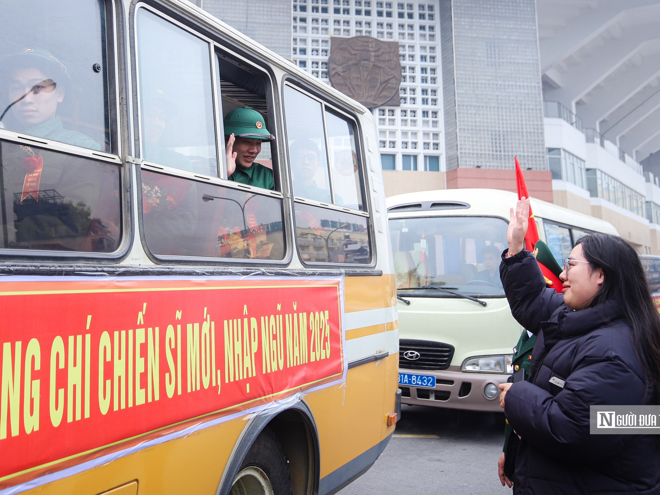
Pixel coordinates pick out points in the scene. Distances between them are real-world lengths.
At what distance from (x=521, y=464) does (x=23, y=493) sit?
1597mm

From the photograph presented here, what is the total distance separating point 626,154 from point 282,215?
4400 centimetres

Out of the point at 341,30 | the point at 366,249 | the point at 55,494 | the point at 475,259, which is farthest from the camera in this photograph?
the point at 341,30

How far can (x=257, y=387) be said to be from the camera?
7.89ft

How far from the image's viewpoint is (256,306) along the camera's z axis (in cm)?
243

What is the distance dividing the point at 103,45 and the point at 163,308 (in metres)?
0.97

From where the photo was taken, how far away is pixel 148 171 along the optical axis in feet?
6.80

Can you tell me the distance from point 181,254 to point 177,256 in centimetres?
4

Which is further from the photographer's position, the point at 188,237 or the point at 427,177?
the point at 427,177

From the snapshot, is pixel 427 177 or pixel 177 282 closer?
pixel 177 282

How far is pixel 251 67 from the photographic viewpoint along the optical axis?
2.76 metres

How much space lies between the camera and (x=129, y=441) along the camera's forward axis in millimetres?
1816

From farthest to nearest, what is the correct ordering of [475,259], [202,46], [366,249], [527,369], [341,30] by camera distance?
[341,30], [475,259], [366,249], [527,369], [202,46]

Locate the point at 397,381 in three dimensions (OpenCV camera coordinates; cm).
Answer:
(47, 94, 383)

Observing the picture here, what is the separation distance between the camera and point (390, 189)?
72.8ft

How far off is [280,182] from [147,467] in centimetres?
147

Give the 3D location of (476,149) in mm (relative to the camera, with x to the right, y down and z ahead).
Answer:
(6106, -4109, 22724)

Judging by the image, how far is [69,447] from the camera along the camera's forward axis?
1.62 meters

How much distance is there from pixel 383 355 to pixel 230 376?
150 centimetres

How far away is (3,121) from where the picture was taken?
5.30ft

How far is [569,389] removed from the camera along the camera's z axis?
1750 mm

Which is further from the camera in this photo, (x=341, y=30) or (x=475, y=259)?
(x=341, y=30)

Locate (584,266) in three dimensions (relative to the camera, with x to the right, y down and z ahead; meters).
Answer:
(0.93, 0.07, 1.98)
